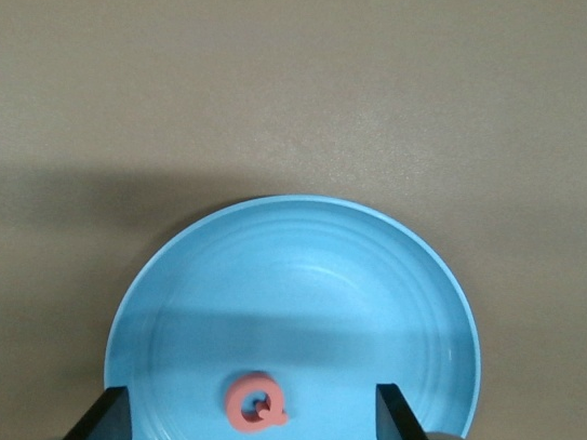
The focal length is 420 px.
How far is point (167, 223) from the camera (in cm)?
22.8
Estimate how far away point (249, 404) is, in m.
0.237
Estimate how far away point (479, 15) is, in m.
0.222
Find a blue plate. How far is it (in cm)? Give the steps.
Position in the image: (365, 291)
Opposite edges: (107, 345), (479, 345)
Apparent size = 479 - 107 = 372 px
Real size: about 19.2 cm
Depth = focal length * real size / apparent size = 420 * 19.2 / 372 = 21.7 cm
